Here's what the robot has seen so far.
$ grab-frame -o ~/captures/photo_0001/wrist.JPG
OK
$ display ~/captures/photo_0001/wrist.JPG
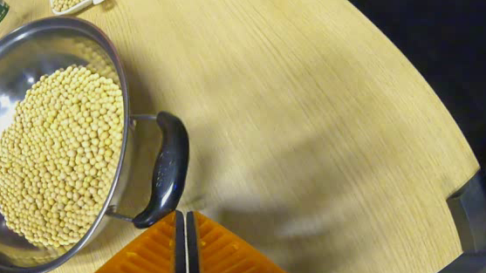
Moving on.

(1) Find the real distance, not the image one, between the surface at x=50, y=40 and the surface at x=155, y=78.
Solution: 12.4 centimetres
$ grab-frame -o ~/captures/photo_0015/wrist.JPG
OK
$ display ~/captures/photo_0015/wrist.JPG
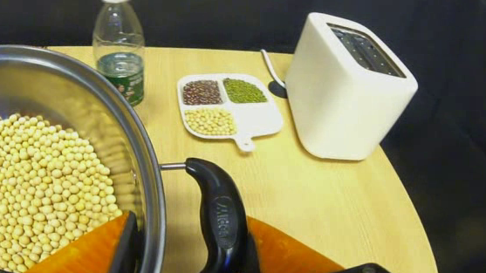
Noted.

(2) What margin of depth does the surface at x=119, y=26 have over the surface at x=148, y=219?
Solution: 13.5 centimetres
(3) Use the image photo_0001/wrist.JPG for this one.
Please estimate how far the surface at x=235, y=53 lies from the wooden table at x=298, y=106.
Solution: 8.4 centimetres
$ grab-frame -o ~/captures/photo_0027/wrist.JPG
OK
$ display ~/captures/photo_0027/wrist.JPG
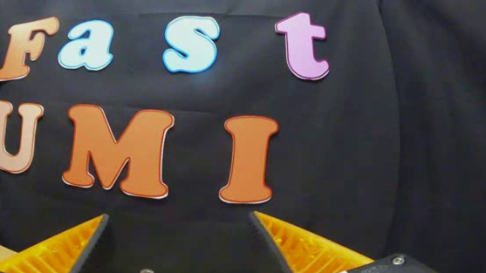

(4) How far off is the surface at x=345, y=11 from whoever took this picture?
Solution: 96.3 centimetres
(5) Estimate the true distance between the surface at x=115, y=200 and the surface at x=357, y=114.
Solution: 86.6 centimetres
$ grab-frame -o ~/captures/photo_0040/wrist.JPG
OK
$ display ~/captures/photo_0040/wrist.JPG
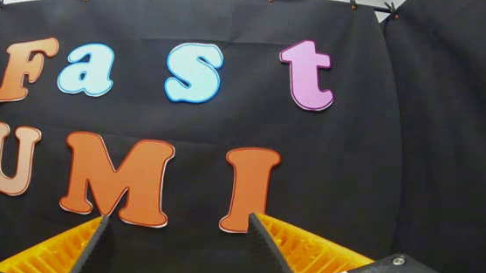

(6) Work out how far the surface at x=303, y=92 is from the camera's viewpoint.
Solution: 93.6 centimetres
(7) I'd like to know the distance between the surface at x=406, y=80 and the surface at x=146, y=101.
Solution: 93.3 centimetres
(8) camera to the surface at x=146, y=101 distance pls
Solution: 87.5 centimetres
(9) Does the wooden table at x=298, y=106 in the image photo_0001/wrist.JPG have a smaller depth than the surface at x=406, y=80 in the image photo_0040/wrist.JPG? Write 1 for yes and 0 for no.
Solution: 1
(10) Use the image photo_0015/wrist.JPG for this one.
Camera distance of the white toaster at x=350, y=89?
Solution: 32.0 centimetres
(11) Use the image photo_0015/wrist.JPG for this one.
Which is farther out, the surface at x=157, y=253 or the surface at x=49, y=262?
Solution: The surface at x=157, y=253
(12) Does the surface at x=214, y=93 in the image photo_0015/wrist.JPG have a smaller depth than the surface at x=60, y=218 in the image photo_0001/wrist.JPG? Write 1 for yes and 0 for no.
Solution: 0
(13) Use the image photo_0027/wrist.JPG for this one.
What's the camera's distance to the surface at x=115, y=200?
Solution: 81.9 centimetres
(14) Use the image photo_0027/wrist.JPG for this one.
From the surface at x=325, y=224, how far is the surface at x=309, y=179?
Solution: 18.8 centimetres
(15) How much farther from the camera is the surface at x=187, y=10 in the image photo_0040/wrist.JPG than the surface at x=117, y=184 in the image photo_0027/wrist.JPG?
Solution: 15.5 centimetres
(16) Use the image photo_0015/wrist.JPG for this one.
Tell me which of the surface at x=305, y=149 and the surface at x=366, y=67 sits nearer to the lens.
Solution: The surface at x=366, y=67
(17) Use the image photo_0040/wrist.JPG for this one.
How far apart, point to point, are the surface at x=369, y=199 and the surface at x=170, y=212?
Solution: 65.6 centimetres
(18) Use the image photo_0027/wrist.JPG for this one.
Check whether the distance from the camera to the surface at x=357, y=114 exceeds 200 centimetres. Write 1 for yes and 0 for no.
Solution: 0
